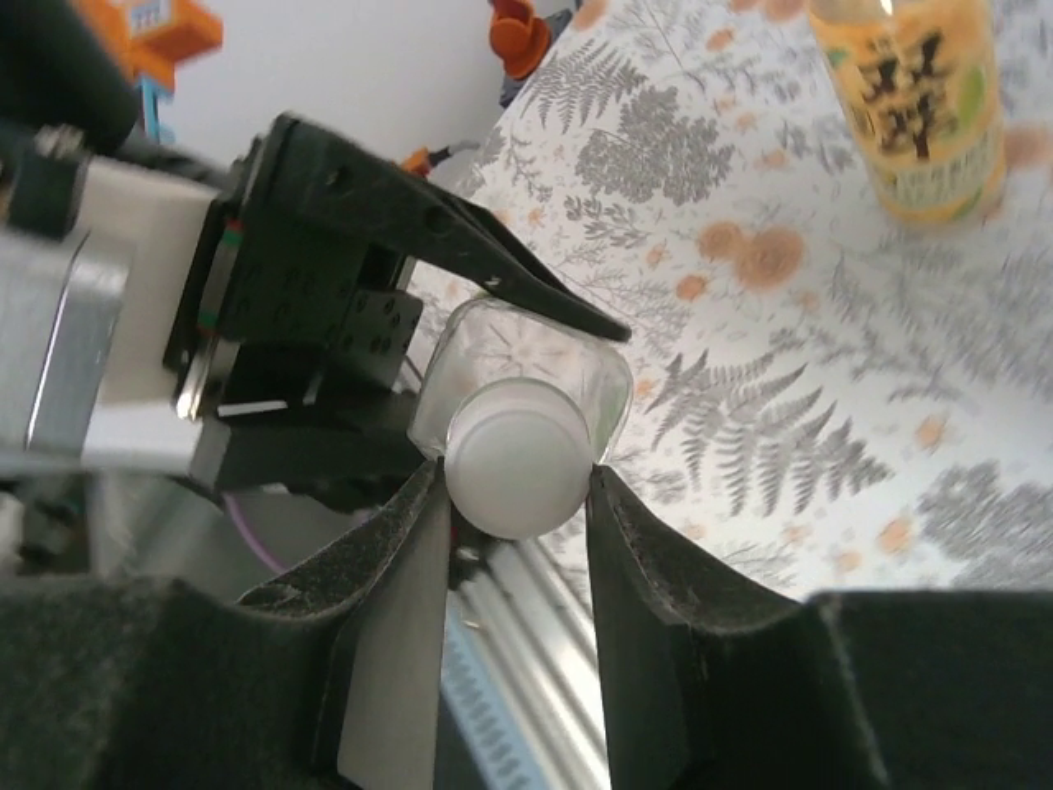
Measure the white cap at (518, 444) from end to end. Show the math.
True span ≈ 3.6 cm
Edge pixels: (518, 379), (518, 539)
Apparent span = 539 - 379 = 160 px
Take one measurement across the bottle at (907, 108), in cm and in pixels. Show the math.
True span ≈ 6.9 cm
Edge pixels: (846, 115), (1000, 99)
Apparent span = √((1000 - 846)² + (115 - 99)²) = 155 px
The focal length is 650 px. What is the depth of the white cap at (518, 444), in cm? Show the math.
Distance from the camera = focal length · true span / apparent span = 650 · 3.6 / 160 = 14.6 cm
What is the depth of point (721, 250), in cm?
45.9
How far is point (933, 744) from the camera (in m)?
0.030
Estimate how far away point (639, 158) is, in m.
0.536
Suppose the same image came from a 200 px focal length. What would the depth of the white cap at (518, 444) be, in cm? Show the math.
Distance from the camera = focal length · true span / apparent span = 200 · 3.6 / 160 = 4.5 cm
